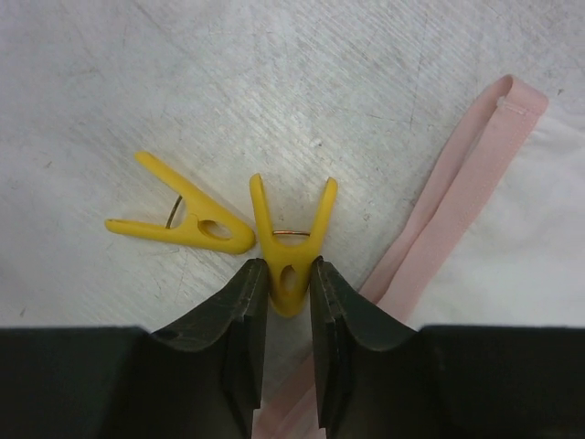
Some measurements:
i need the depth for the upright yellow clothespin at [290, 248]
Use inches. 5.7
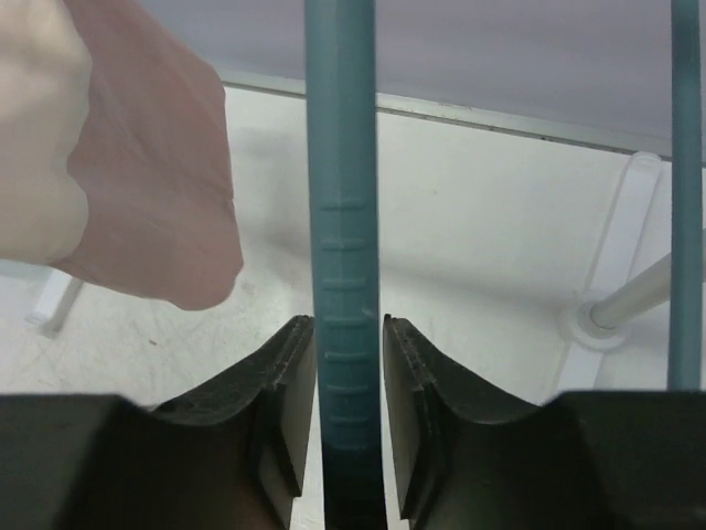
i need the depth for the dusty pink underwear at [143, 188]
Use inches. 12.6
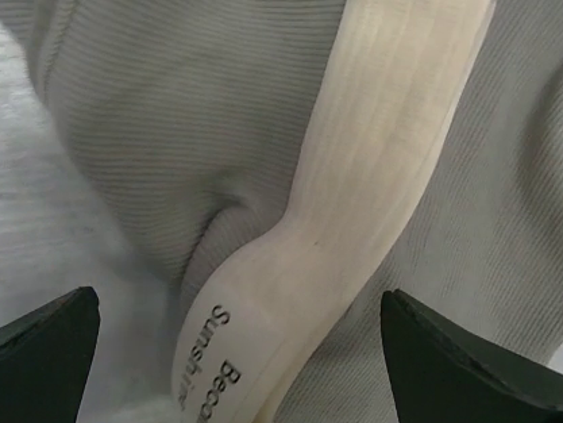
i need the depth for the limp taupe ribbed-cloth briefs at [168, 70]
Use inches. 5.3
